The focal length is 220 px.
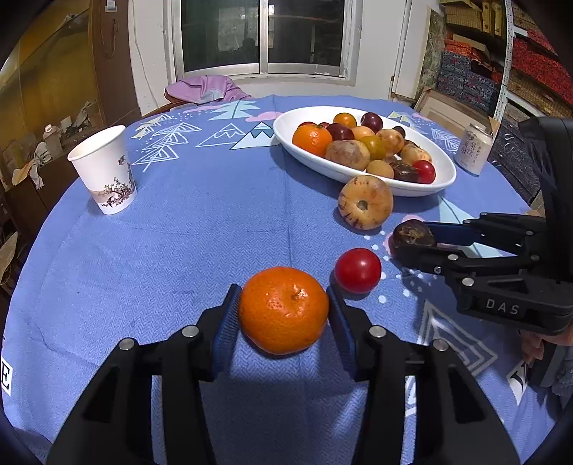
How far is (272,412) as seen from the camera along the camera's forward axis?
0.090 m

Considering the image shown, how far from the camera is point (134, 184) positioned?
211 mm

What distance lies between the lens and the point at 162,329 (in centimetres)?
11.9

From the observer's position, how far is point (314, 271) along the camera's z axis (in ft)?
0.511

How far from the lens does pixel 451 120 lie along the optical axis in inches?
36.17

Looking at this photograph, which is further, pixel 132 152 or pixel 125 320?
pixel 132 152

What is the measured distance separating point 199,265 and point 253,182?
11.0 cm

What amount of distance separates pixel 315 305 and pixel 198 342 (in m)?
0.055

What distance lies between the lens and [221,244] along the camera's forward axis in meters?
0.171

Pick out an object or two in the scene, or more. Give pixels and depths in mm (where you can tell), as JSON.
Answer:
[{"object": "paper cup", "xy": [103, 167], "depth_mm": 156}, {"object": "drink can", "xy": [473, 148]}, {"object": "orange tangerine", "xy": [283, 309], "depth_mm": 94}, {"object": "red cherry tomato", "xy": [357, 269], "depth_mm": 128}]

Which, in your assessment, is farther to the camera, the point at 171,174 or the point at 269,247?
the point at 171,174

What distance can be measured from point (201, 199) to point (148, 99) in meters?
1.335

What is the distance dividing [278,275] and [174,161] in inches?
9.88

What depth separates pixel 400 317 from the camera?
129 mm

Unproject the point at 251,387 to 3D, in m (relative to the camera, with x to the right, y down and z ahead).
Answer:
(-0.017, 0.084, 0.100)

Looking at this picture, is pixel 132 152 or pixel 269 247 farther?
pixel 132 152

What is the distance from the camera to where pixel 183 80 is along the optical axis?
2.638 ft

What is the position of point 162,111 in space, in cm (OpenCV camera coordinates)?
(-58.7, -60.6, 83.3)
